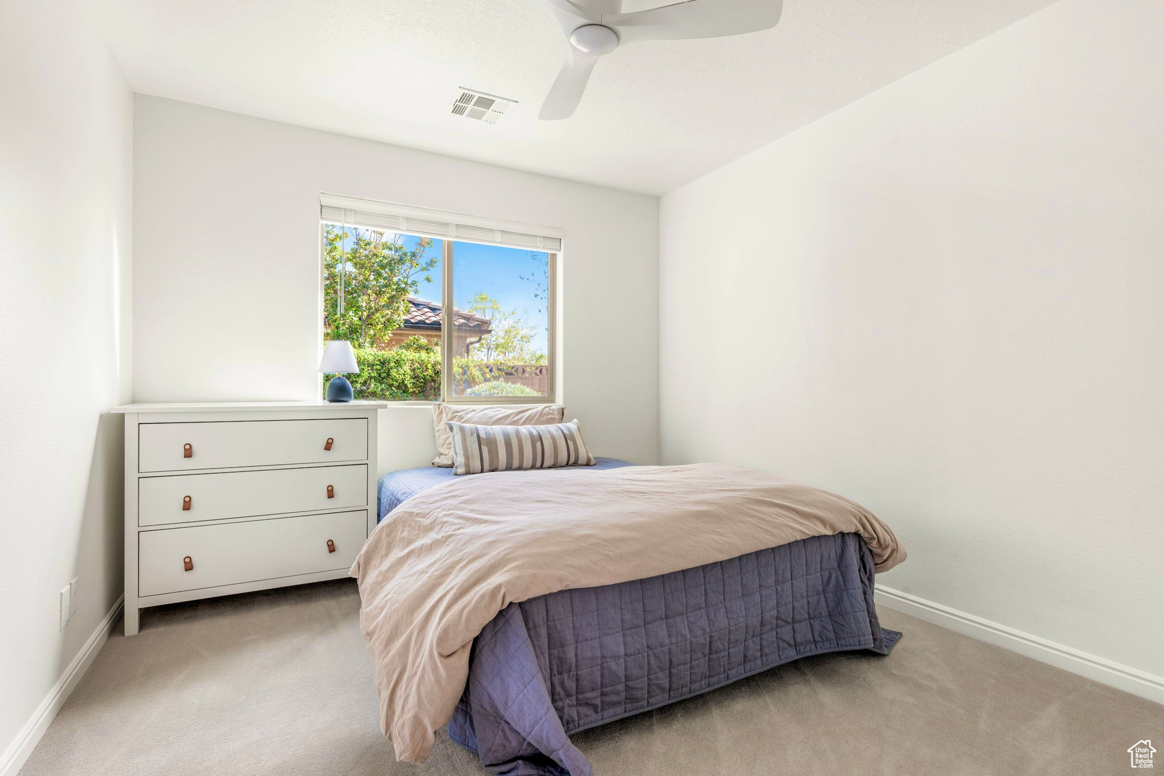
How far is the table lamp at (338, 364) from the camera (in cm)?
292.6
